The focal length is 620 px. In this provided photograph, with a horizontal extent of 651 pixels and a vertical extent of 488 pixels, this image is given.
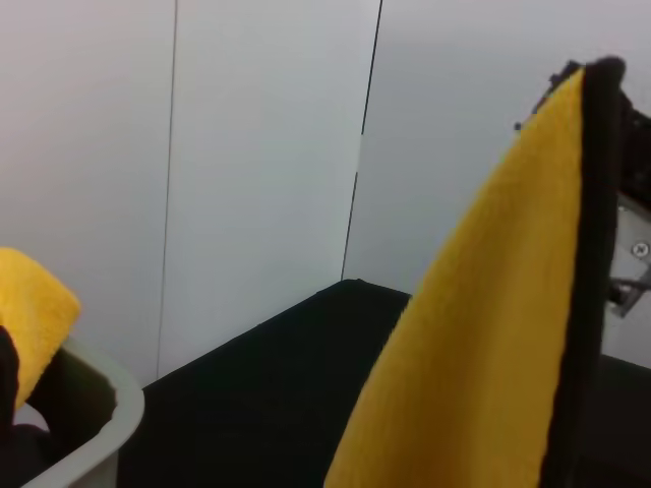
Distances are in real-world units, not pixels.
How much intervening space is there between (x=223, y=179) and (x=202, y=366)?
0.627 ft

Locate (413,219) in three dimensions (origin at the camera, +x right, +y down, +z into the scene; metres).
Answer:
(0.135, -0.040, 0.885)

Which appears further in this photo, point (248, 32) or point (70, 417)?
point (248, 32)

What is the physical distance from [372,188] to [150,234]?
41.8 cm

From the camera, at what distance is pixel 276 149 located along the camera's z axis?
0.71m

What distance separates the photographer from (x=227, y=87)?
0.61 meters

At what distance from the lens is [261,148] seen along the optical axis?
0.68m

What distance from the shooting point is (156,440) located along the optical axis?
49.9 centimetres

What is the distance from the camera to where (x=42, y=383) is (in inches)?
10.38

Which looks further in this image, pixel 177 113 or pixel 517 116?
pixel 517 116

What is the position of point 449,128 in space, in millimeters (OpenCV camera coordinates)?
(176, -160, 840)

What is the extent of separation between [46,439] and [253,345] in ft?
1.49

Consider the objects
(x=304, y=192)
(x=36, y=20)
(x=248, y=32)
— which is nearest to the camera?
(x=36, y=20)

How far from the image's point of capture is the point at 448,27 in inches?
32.07

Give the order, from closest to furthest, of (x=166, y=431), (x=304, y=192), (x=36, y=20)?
1. (x=36, y=20)
2. (x=166, y=431)
3. (x=304, y=192)

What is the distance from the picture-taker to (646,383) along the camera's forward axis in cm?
71.6

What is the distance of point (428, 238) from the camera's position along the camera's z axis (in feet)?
2.89

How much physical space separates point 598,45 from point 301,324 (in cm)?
48.9

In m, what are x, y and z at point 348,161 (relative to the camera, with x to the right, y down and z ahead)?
(0.042, -0.122, 0.877)

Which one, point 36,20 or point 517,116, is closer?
point 36,20

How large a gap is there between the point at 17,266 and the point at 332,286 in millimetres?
671

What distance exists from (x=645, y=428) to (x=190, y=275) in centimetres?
47.6

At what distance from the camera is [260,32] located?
634 mm
